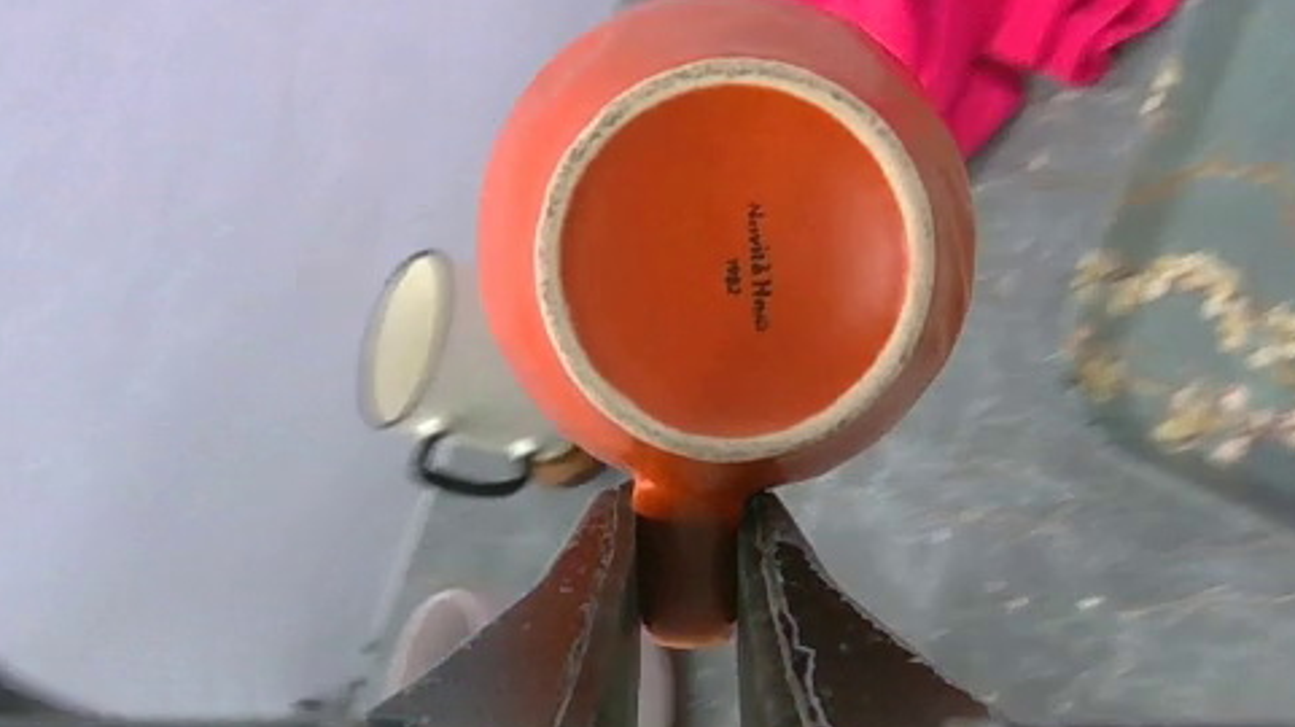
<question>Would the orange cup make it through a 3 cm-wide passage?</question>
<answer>No.</answer>
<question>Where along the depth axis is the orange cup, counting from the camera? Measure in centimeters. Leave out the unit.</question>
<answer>10.9</answer>
